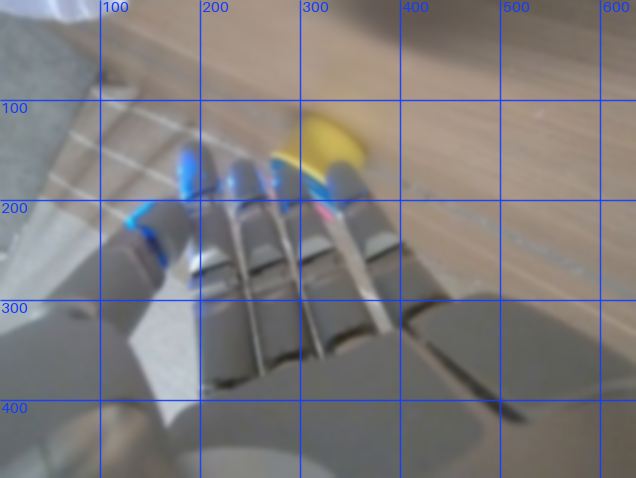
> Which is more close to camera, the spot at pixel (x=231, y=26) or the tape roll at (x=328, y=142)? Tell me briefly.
Going with the spot at pixel (x=231, y=26).
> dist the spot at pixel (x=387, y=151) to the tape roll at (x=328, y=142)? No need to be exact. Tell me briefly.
Looks like 0.05m.
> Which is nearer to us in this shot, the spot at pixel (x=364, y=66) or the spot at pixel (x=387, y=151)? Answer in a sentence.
The spot at pixel (x=364, y=66) is the nearer one.
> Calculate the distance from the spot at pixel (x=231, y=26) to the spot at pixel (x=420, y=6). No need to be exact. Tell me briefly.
Around 0.17m, point to point.
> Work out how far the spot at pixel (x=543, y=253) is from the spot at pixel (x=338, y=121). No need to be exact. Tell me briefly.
Close to 0.19m.
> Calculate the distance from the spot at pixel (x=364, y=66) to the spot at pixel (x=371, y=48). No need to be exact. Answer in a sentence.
It comes to 0.02m.
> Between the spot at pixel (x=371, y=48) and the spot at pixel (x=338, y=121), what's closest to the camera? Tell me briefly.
Should be the spot at pixel (x=371, y=48).
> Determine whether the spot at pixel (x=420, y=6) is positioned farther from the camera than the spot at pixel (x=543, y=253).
no
